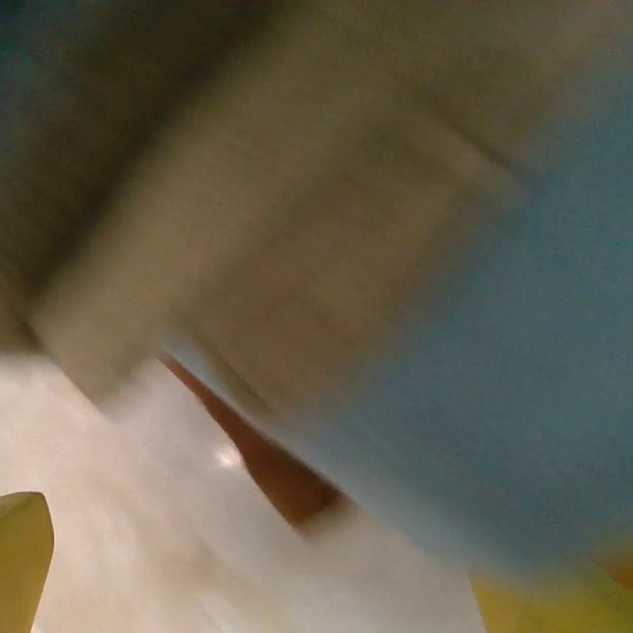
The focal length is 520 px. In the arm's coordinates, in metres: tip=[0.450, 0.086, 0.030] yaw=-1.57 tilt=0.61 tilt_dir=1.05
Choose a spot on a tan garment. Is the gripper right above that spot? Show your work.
Tan garment: at (282, 220)
Spot straight below the gripper: (302, 478)
Gap right in the picture ≈ -0.004 m
Gap up in the picture ≈ 0.053 m
Picture right, in the arm's axes = (cos(yaw), sin(yaw)) = (cos(-1.57), sin(-1.57)) = (0.001, -1.000)
Picture up, in the arm's axes = (-sin(yaw), cos(yaw)) = (1.000, 0.001)
Move = gap right · picture right + gap up · picture up = -0.004 · (0.001, -1.000) + 0.053 · (1.000, 0.001) = (0.053, 0.004) m
Target = tip + move = (0.450, 0.086) + (0.053, 0.004) = (0.503, 0.090) m
Distance to move = √(0.053² + 0.004²) = 0.053 m
Lined up (within 0.02 m)? 0.053 ≥ 0.02, so no
